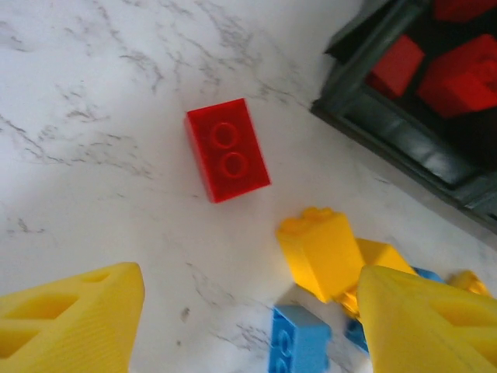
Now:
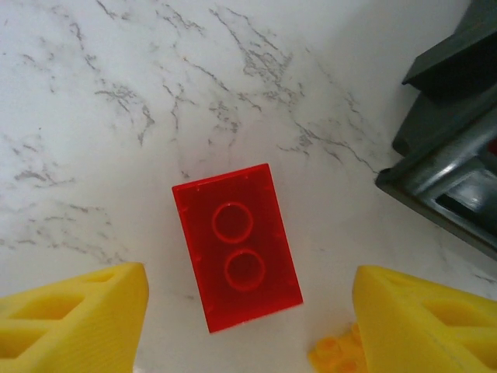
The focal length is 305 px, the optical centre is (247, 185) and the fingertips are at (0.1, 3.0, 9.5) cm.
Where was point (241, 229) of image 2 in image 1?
[230, 139]
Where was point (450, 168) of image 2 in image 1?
[347, 94]
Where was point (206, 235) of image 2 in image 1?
[210, 143]
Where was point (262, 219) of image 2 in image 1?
[243, 133]
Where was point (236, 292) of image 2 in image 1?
[229, 178]
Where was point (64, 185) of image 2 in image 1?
[102, 120]
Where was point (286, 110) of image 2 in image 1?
[250, 71]
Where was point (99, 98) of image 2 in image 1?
[123, 60]
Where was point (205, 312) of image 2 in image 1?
[212, 190]
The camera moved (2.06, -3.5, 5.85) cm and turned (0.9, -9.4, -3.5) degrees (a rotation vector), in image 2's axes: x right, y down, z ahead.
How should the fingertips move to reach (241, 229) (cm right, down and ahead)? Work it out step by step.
Match in image 1: (230, 139)
Lens distortion: small
Corrected for the turn = (230, 139) rotated by (-0.9, 9.4, 3.5) degrees = (283, 144)
Disparity in y = 144 - 229 = -85 px
Pixels from centre = 144 - 185 = -41 px
Depth = (focal length * move down - pixels from centre * move ahead) / disparity = (305 * (-3.5) - (-41) * 5.85) / (-85) = (-1067.5 - (-239.85)) / (-85) = -827.65 / (-85) = 9.7 cm
Right of the camera = (x - centre x) * depth / focal length = (241 - 247) * 9.7 / 305 = -0.2 cm
Down from the camera = (y - centre y) * depth / focal length = (229 - 185) * 9.7 / 305 = 1.4 cm
From the fingertips = (right, down, depth) - fingertips = (-0.2, 1.4, 9.7) - (0.1, 3.0, 9.5) = (-0.3, -1.6, 0.2) cm
Between the fingers? maybe
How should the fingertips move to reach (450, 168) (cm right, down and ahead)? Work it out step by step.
Match in image 1: (347, 94)
Lens distortion: small
Corrected for the turn = (347, 94) rotated by (-0.9, 9.4, 3.5) degrees = (411, 101)
Disparity in y = 101 - 168 = -67 px
Pixels from centre = 101 - 185 = -84 px
Depth = (focal length * move down - pixels from centre * move ahead) / disparity = (305 * (-3.5) - (-84) * 5.85) / (-67) = (-1067.5 - (-491.4)) / (-67) = -576.1 / (-67) = 8.6 cm
Right of the camera = (x - centre x) * depth / focal length = (450 - 247) * 8.6 / 305 = 5.7 cm
Down from the camera = (y - centre y) * depth / focal length = (168 - 185) * 8.6 / 305 = -0.5 cm
From the fingertips = (right, down, depth) - fingertips = (5.7, -0.5, 8.6) - (0.1, 3.0, 9.5) = (5.6, -3.5, -0.9) cm
Between the fingers? no
